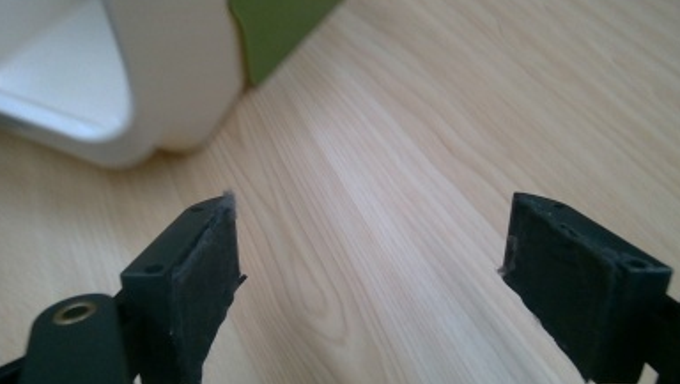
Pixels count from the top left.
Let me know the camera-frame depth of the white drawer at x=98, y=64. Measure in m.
0.221 metres

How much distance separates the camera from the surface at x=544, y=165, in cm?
22.8 centimetres

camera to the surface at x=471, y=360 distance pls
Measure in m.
0.162 metres

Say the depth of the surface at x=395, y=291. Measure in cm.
17.4 centimetres

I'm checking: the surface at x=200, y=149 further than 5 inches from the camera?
yes

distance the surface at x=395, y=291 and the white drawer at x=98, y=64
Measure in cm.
20.9 centimetres

